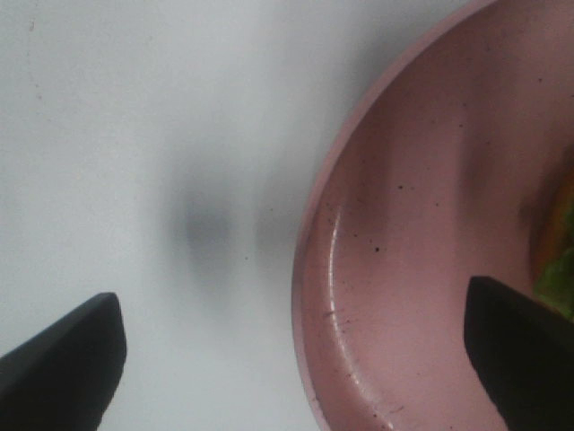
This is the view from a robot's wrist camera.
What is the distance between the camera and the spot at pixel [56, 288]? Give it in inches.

6.0in

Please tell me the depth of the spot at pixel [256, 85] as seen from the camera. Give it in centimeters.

14.6cm

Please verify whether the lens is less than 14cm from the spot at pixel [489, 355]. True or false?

true

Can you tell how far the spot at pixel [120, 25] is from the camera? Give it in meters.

0.138m

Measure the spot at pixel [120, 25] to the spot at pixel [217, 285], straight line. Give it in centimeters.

8.9cm

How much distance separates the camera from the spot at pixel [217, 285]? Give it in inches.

6.2in

